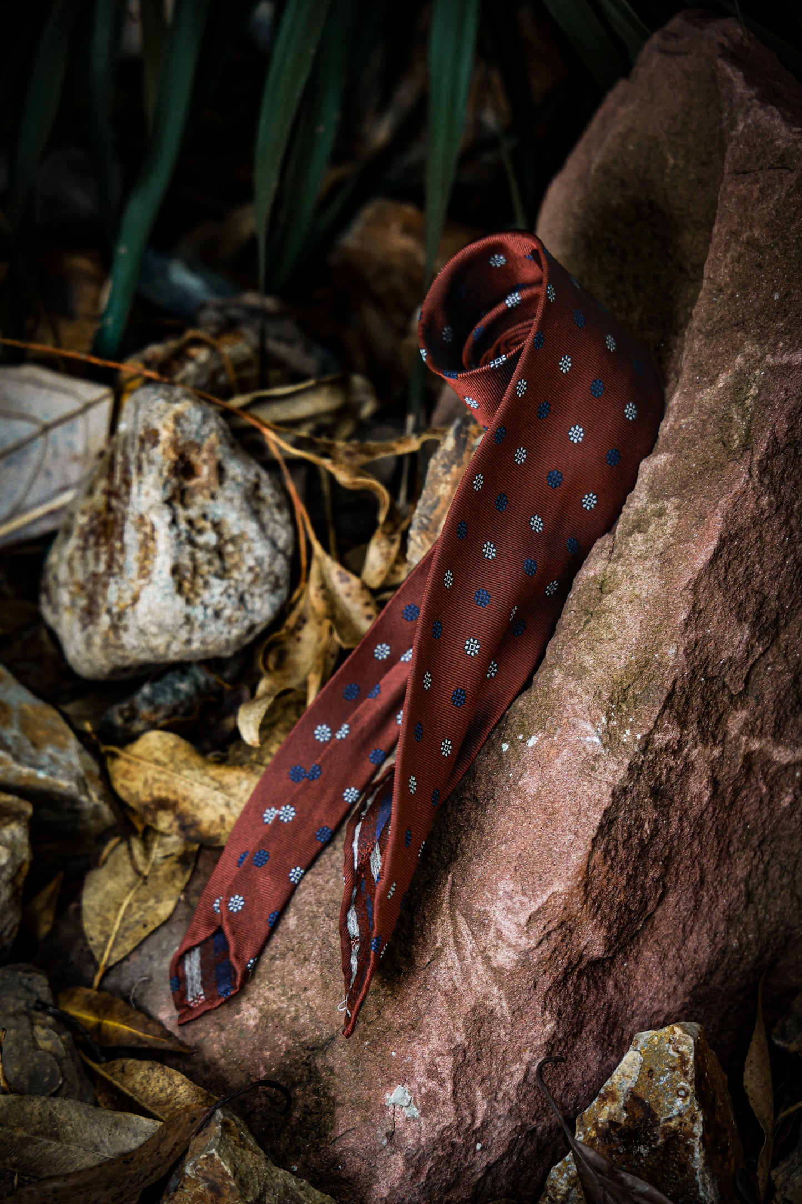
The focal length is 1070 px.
Does the red silk tie @ (442, 613) or the pale dried leaf @ (179, 787) sit farther from the camera?
Options: the pale dried leaf | the red silk tie
the pale dried leaf
From the camera's point of view, is the rock @ (167, 545) more than 92 cm away?
Options: Yes | No
No
What's the camera's distance to the dried leaf @ (134, 893)?
Options: 58.0 cm | 32.0 cm | 105.3 cm
58.0 cm
What depth does the camera see the spot at (790, 806) at?
Options: 28.6 cm | 92.9 cm | 51.6 cm
51.6 cm
So how far away from us is the spot at (123, 1029) in this picture?
Options: 100.2 cm | 189.0 cm | 53.1 cm | 28.2 cm
53.1 cm
Find the distance between the spot at (564, 668) and the camera.
Options: 50.7 cm | 85.0 cm
50.7 cm
What's the camera's distance to the spot at (591, 942)?
Options: 49.6 cm | 79.0 cm
49.6 cm
